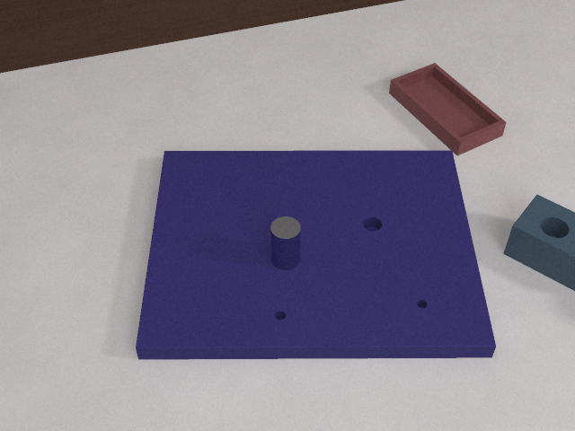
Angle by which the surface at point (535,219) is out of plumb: 90°
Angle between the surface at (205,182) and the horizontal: 0°
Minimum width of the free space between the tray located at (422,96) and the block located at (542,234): 7.9cm
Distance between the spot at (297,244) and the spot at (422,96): 21.5cm
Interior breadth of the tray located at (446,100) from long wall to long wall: 3.8cm
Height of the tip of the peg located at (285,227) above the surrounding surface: 3.1cm
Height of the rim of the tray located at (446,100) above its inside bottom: 1.0cm
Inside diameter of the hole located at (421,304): 0.6cm
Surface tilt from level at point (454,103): 0°
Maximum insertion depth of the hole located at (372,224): 1.0cm
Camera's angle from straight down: 43°
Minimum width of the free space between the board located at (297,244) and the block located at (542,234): 2.3cm
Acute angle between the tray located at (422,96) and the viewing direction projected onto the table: 31°
